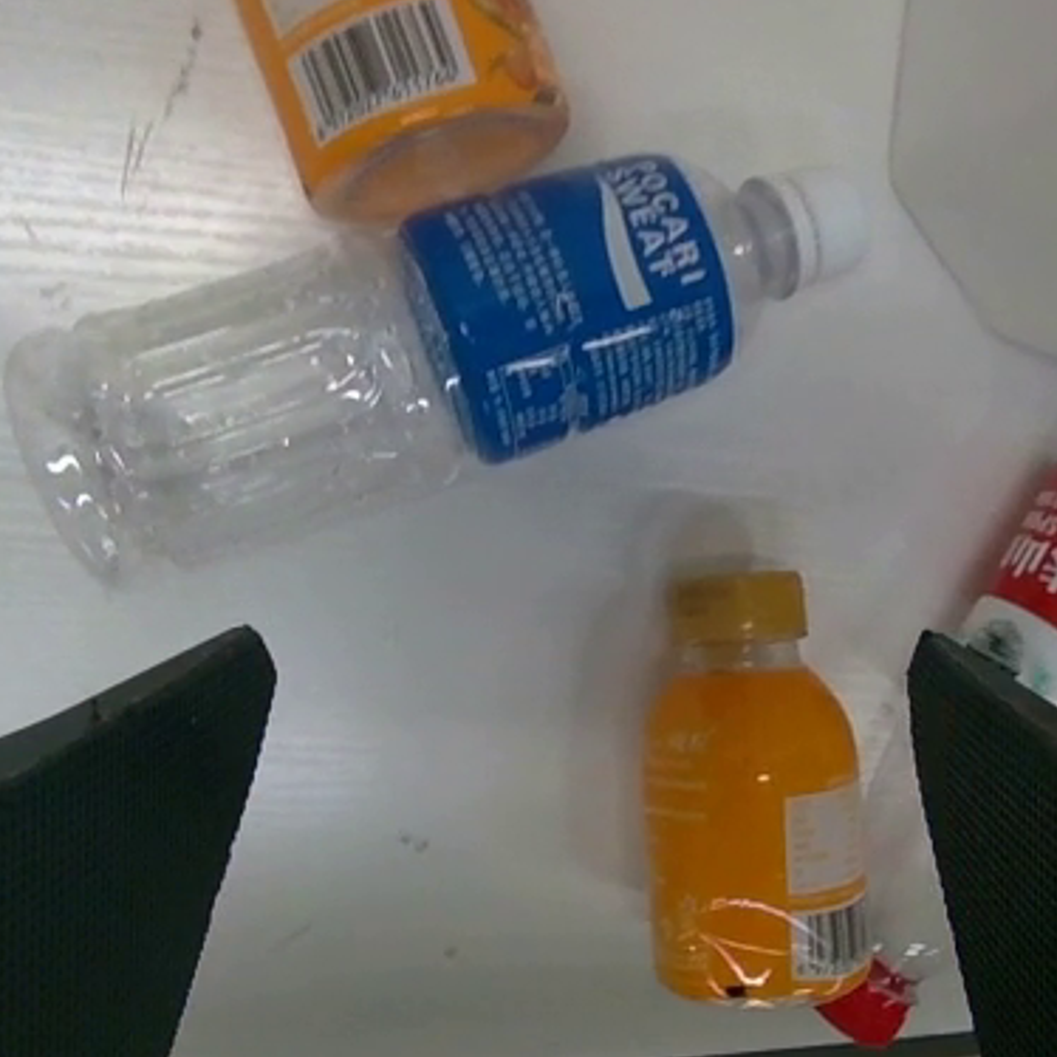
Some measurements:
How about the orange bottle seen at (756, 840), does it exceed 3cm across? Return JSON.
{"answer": true}
